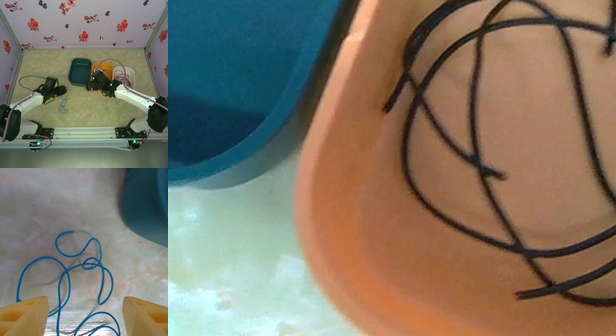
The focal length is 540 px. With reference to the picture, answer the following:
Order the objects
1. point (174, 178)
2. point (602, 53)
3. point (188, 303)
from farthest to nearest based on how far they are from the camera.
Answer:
point (602, 53)
point (188, 303)
point (174, 178)

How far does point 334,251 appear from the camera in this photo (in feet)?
0.586

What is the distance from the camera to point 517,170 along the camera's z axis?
23.6 centimetres

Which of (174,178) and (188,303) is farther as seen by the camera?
(188,303)

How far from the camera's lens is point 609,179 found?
0.771 ft

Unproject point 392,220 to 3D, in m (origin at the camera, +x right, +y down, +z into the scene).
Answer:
(0.000, 0.022, 0.229)

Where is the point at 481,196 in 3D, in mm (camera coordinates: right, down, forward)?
(36, 12, 233)

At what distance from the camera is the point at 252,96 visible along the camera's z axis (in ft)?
0.792

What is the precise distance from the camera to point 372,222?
229mm

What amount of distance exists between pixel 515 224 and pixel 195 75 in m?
0.157

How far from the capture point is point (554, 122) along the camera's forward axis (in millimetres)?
241

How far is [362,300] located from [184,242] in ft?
0.341

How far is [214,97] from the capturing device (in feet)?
0.793

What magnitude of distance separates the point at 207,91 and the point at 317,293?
10.5 cm

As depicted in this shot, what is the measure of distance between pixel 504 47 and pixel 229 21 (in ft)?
0.418

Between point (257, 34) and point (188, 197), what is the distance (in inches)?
3.29

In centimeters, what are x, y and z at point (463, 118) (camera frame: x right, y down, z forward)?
(3.0, -2.1, 24.1)

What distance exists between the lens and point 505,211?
23.1 cm

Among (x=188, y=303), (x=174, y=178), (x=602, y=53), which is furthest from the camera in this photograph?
(x=602, y=53)

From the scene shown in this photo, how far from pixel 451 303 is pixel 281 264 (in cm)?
7.2

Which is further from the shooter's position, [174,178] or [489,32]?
[489,32]

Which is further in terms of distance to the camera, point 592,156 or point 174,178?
point 592,156

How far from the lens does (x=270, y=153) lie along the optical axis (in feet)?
0.639
